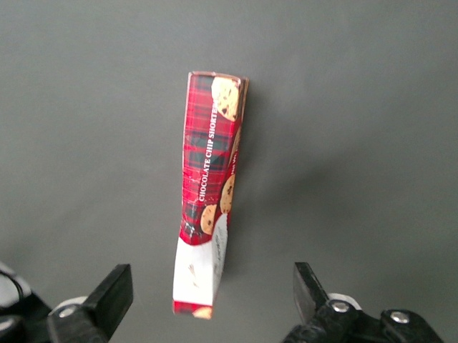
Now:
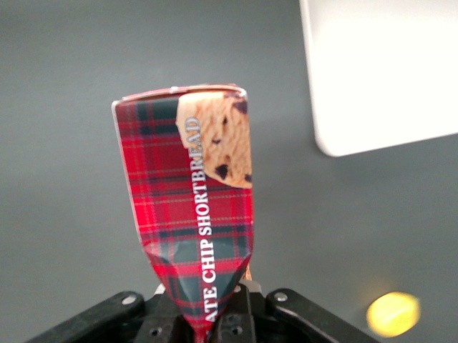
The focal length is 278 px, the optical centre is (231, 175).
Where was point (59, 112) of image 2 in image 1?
out of view
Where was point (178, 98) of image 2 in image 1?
moved
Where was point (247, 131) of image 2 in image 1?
moved
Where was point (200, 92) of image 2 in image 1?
moved
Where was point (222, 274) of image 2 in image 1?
moved
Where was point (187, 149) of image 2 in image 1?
moved
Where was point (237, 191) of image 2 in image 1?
moved
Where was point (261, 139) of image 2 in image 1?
out of view
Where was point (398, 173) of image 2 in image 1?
out of view
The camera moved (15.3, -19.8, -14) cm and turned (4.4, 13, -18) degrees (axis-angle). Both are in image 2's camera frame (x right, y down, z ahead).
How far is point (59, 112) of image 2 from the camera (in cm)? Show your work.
Same point in image 1: out of view, so can't triangulate
Estimated depth: about 37.7 cm
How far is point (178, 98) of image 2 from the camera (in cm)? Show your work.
Same point in image 1: it moved, so can't triangulate
Estimated depth: about 8.4 cm
